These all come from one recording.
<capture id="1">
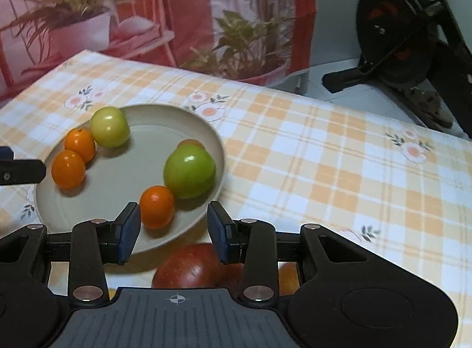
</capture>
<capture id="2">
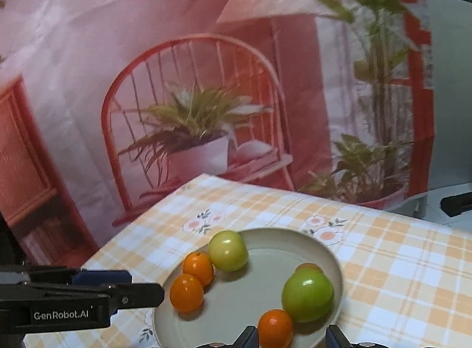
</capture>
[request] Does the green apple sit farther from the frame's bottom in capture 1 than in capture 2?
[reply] yes
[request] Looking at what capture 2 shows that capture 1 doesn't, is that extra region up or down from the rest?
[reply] up
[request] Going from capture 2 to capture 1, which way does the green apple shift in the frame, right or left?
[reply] left
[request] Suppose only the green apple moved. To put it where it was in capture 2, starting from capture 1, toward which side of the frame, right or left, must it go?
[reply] right
